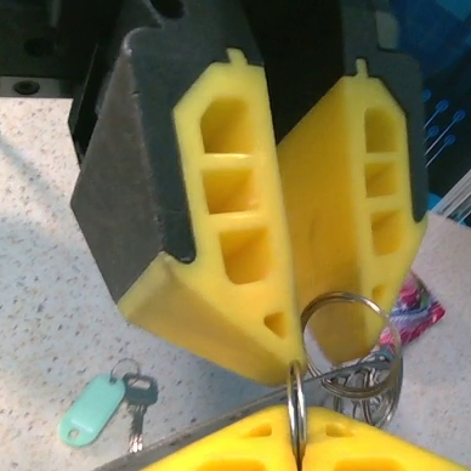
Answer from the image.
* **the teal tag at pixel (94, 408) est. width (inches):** 1
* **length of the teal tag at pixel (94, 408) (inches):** 2
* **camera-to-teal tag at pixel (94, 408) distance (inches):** 11
